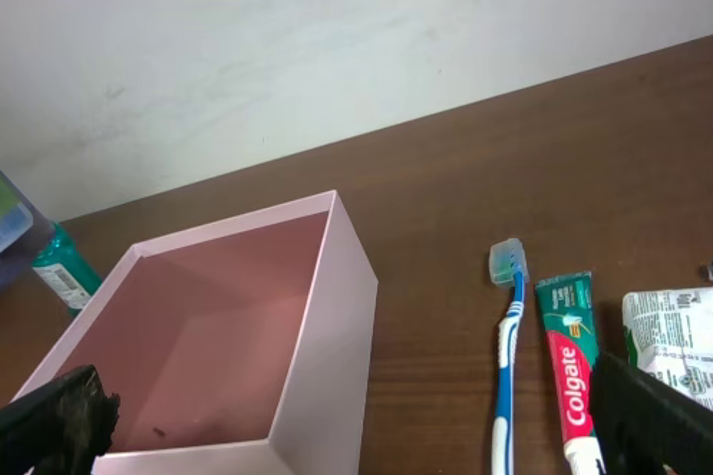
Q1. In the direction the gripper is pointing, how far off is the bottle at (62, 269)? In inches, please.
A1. 11.9in

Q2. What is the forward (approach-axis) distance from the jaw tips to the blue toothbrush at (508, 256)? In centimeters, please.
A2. 21.6cm

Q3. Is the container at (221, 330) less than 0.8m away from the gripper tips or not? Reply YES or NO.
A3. YES

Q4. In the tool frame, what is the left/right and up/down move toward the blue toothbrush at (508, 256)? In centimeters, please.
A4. 12.6cm right and 8.8cm down

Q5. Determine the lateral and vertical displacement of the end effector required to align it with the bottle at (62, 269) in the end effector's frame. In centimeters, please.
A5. 25.1cm left and 15.1cm down

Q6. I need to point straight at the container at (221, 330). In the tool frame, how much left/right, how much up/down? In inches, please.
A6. 3.8in left and 7.4in down

